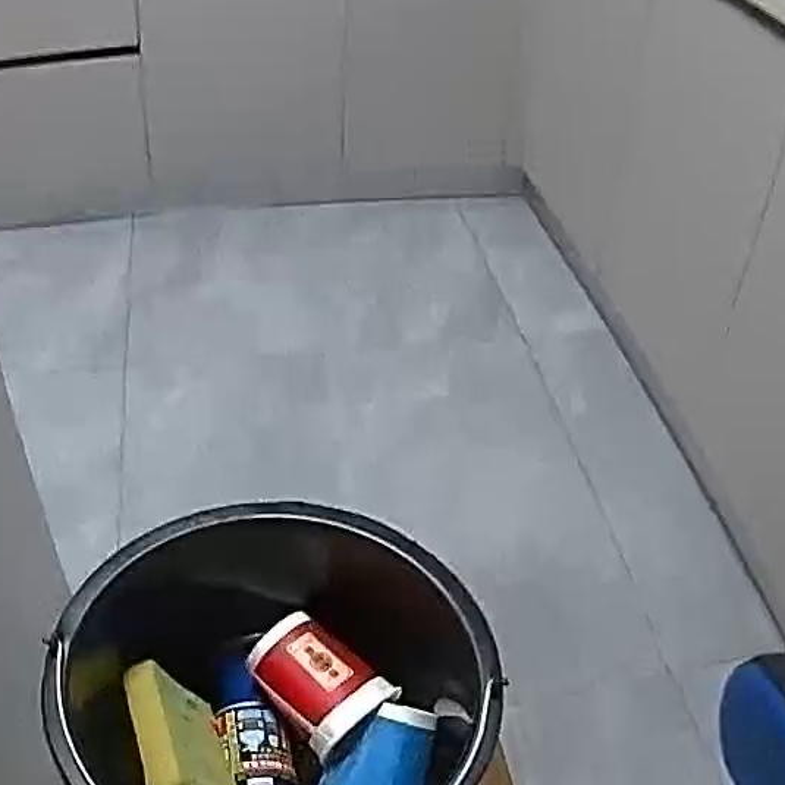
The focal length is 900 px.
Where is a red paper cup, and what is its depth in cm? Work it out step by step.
Location: (311, 675)
Opposite edges: (272, 628), (359, 724)
Size in the image = √((359 - 272)² + (724 - 628)²) = 130 px
True size ≈ 7.9 cm
Distance = focal length · true size / size in the image = 900 · 7.9 / 130 = 54.7 cm
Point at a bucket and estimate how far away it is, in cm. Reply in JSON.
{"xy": [204, 583], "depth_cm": 55.4}
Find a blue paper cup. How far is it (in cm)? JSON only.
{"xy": [376, 782], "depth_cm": 49.3}
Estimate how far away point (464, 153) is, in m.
2.053
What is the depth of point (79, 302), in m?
1.794
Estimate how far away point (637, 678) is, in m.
1.193
